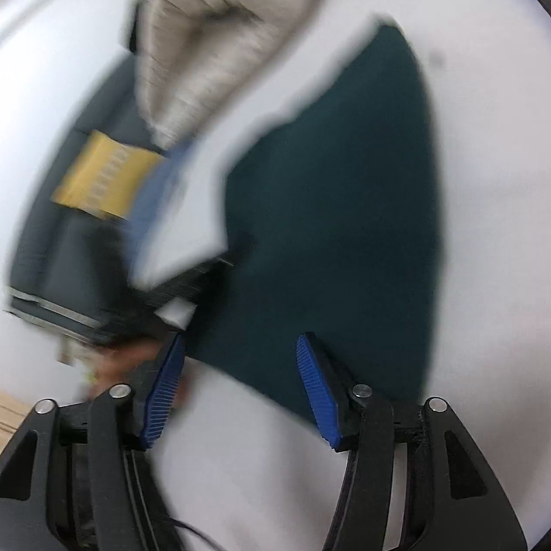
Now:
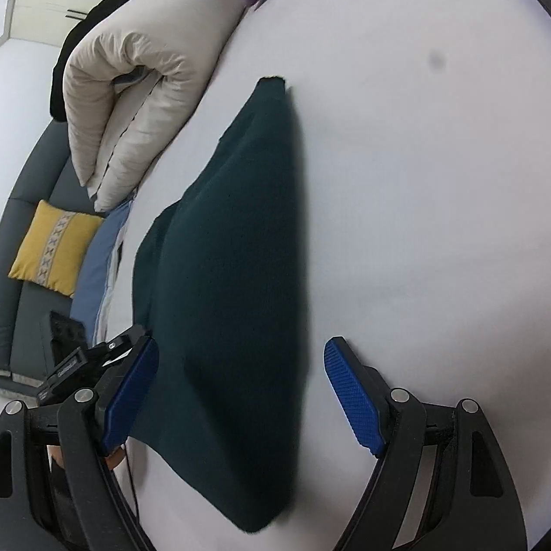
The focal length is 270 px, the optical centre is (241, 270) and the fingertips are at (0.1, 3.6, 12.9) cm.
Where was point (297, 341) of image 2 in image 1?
[435, 236]
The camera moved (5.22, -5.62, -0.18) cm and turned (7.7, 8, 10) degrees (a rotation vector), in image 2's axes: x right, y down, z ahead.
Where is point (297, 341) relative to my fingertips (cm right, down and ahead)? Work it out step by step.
Match in image 1: (435, 236)
Lens distortion: too large to triangulate
Estimated depth ≈ 13.6 cm
Right of the camera ≈ 3.0 cm
Down from the camera ≈ 3.7 cm
Offset = (right, down, depth) − fingertips = (3.0, 3.7, 13.6) − (0.1, 3.6, 12.9) = (2.9, 0.1, 0.7) cm
Is that point where the fingertips would close? maybe
